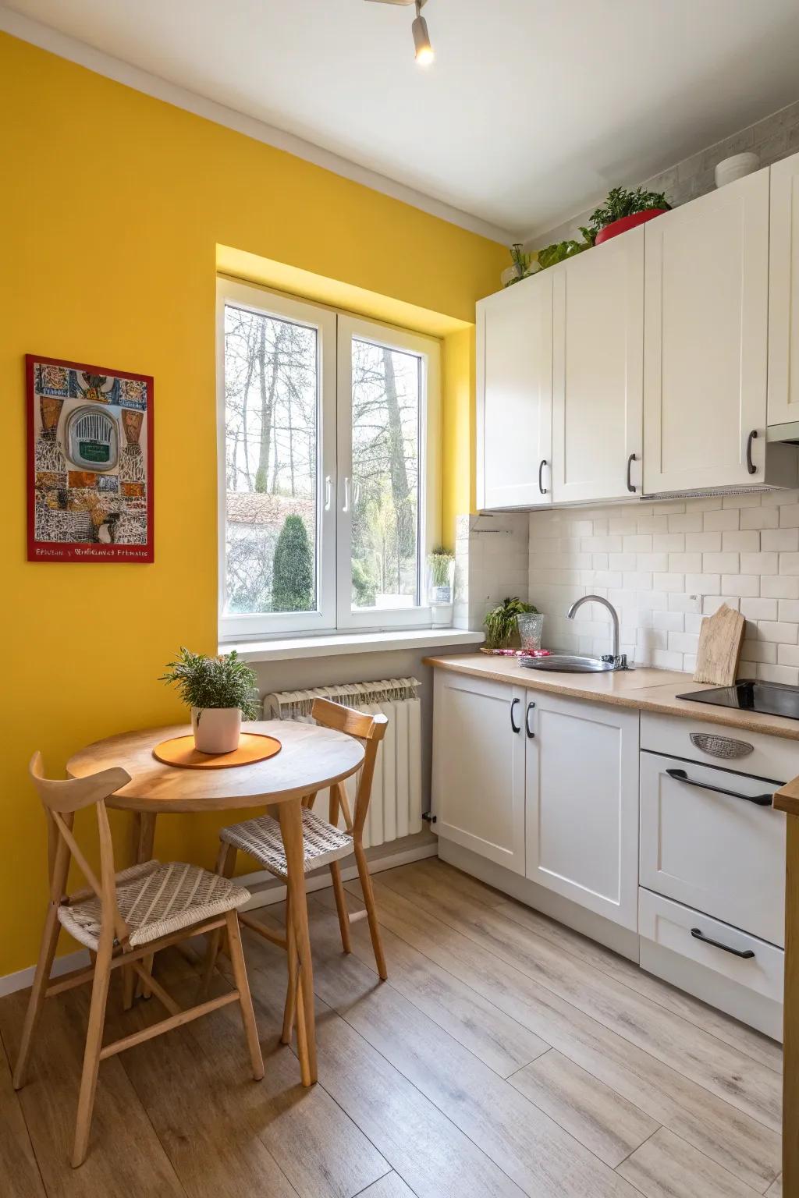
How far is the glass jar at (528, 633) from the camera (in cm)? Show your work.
Edges: (530, 612), (530, 653)
Physical size ≈ 19.0 cm
Size in the image = 653 − 612 = 41 px
Focal length ≈ 670 px
Depth = focal length × physical size ÷ size in the image = 670 × 19.0 ÷ 41 = 310.5 cm
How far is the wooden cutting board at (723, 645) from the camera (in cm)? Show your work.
Edges: (725, 603), (709, 686)
Physical size ≈ 30.2 cm
Size in the image = √((725 − 709)² + (686 − 603)²) = 85 px
Depth = focal length × physical size ÷ size in the image = 670 × 30.2 ÷ 85 = 238.0 cm
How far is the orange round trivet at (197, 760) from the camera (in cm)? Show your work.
Edges: (152, 755), (281, 748)
Physical size ≈ 36.6 cm
Size in the image = √((281 − 152)² + (755 − 748)²) = 129 px
Depth = focal length × physical size ÷ size in the image = 670 × 36.6 ÷ 129 = 190.1 cm
